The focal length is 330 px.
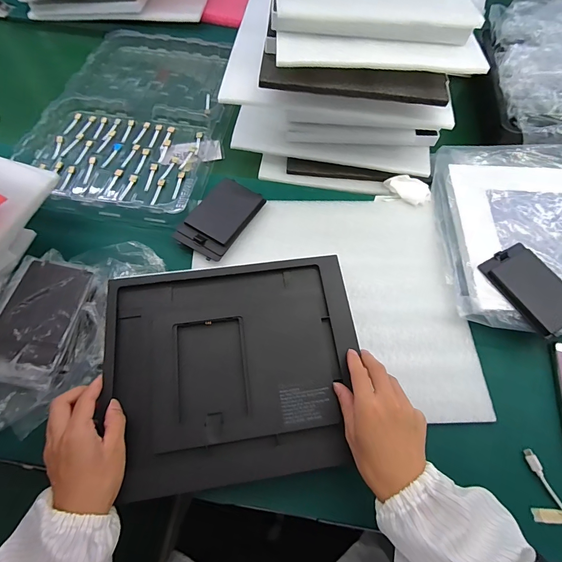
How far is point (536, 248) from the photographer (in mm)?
462

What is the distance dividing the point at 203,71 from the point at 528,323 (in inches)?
29.26

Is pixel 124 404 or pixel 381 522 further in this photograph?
pixel 124 404

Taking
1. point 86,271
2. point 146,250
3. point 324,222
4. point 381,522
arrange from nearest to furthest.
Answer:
point 381,522 < point 86,271 < point 146,250 < point 324,222

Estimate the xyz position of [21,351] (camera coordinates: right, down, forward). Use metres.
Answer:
(-0.290, 0.079, 0.377)

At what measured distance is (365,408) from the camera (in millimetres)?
318

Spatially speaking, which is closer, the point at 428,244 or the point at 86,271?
the point at 86,271

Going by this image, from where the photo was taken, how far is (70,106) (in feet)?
2.025

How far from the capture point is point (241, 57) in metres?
0.504

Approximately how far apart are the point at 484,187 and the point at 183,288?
1.550ft

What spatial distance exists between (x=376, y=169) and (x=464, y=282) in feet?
0.777

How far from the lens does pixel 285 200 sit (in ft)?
1.729

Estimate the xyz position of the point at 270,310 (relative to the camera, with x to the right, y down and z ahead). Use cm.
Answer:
(-1.3, 3.7, 41.8)

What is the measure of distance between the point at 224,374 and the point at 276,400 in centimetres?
6.8

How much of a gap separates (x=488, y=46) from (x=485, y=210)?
392 mm

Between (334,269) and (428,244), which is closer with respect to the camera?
(334,269)

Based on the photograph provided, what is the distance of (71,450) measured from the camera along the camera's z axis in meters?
0.302

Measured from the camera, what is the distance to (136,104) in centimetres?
63.9

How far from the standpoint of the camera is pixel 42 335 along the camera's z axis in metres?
0.386

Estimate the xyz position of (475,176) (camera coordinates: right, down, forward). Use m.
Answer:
(0.304, -0.162, 0.519)

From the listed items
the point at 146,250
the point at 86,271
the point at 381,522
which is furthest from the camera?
the point at 146,250

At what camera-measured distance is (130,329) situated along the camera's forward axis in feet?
1.326

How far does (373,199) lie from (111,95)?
0.527 meters
